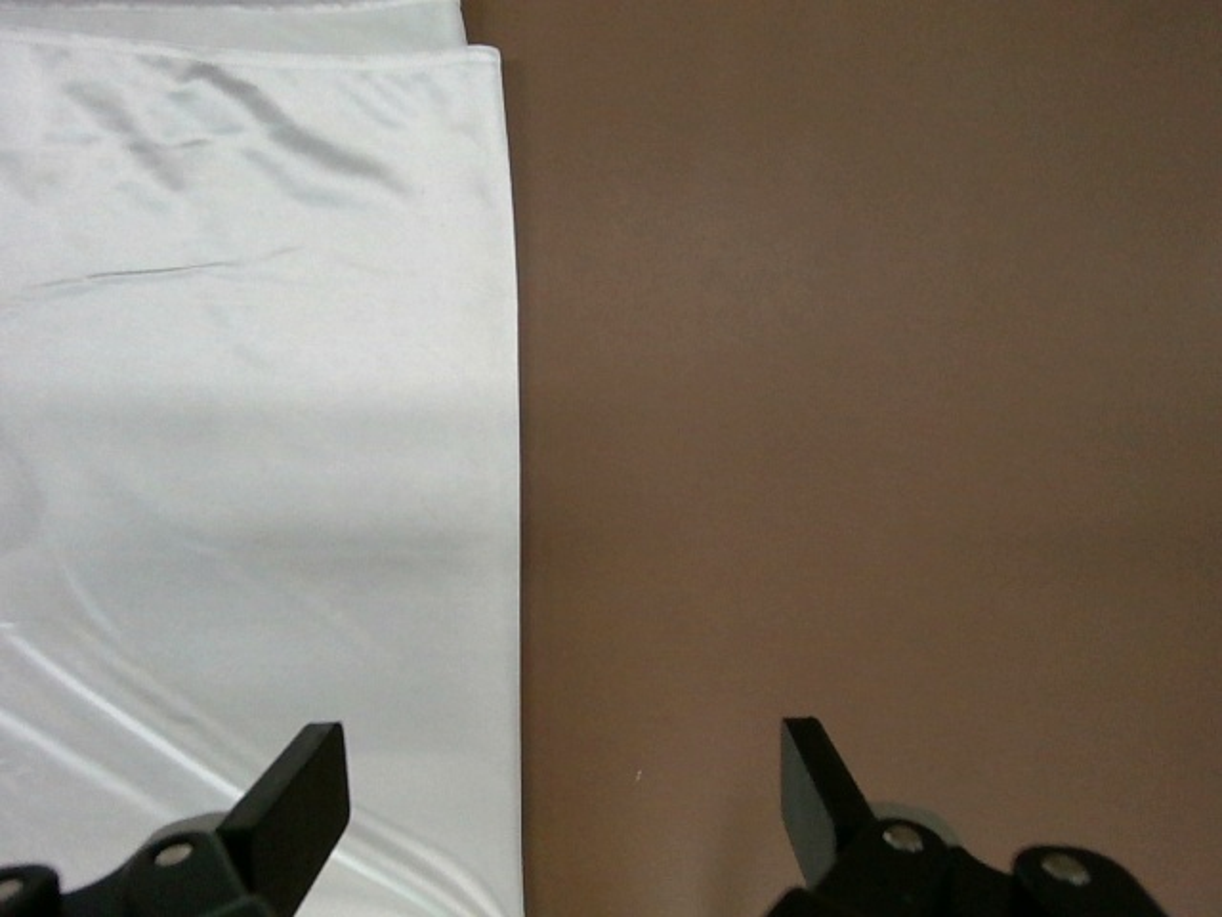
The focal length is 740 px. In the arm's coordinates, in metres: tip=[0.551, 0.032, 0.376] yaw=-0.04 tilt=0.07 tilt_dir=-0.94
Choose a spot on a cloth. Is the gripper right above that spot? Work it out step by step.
Cloth: pixel (251, 459)
Going straight down, the gripper lands at: (574, 457)
Offset right in the image ≈ -0.229 m
Offset up in the image ≈ 0.004 m
Image right, in the arm's axes = (cos(yaw), sin(yaw)) = (cos(-0.04), sin(-0.04)) = (0.999, -0.040)
Image up, in the arm's axes = (-sin(yaw), cos(yaw)) = (0.040, 0.999)
Move = offset right * image right + offset up * image up = -0.229 * (0.999, -0.040) + 0.004 * (0.040, 0.999) = (-0.229, 0.013) m
Goal = tip + move = (0.551, 0.032) + (-0.229, 0.013) = (0.322, 0.045) m
Distance to move = sqrt((-0.229)^2 + 0.013^2) = 0.229 m
Lined up (within 0.02 m)? 0.229 >= 0.02, so no
